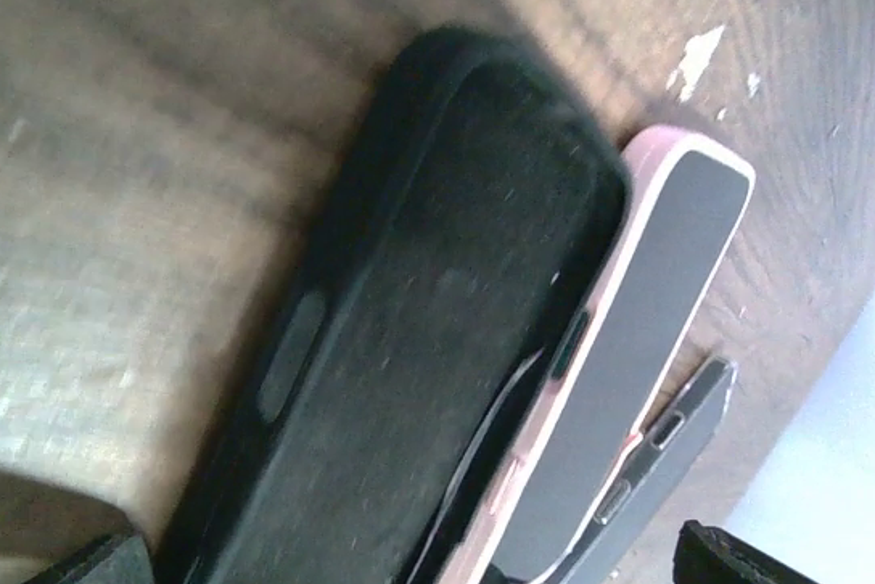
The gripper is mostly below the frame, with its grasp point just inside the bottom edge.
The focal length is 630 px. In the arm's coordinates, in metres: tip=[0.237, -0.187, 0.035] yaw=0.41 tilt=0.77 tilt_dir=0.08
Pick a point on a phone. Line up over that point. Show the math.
Phone: pixel (692, 182)
Where the gripper would land: (308, 468)
Error right in the picture ≈ 0.109 m
Error up in the picture ≈ 0.022 m
Picture right, in the arm's axes = (cos(yaw), sin(yaw)) = (cos(0.41), sin(0.41)) = (0.917, 0.399)
Picture up, in the arm's axes = (-sin(yaw), cos(yaw)) = (-0.399, 0.917)
Move = error right * picture right + error up * picture up = 0.109 * (0.917, 0.399) + 0.022 * (-0.399, 0.917) = (0.091, 0.064) m
Target = tip + move = (0.237, -0.187) + (0.091, 0.064) = (0.328, -0.123) m
Distance to move = sqrt(0.091^2 + 0.064^2) = 0.111 m
Lined up before moving (within 0.02 m)? 0.111 >= 0.02, so no
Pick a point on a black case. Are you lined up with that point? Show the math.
Black case: pixel (462, 235)
Where the gripper would land: (308, 468)
Error right in the picture ≈ 0.037 m
Error up in the picture ≈ 0.032 m
Picture right, in the arm's axes = (cos(yaw), sin(yaw)) = (cos(0.41), sin(0.41)) = (0.917, 0.399)
Picture up, in the arm's axes = (-sin(yaw), cos(yaw)) = (-0.399, 0.917)
Move = error right * picture right + error up * picture up = 0.037 * (0.917, 0.399) + 0.032 * (-0.399, 0.917) = (0.021, 0.044) m
Target = tip + move = (0.237, -0.187) + (0.021, 0.044) = (0.258, -0.143) m
Distance to move = sqrt(0.021^2 + 0.044^2) = 0.049 m
Lined up (within 0.02 m)? 0.049 >= 0.02, so no
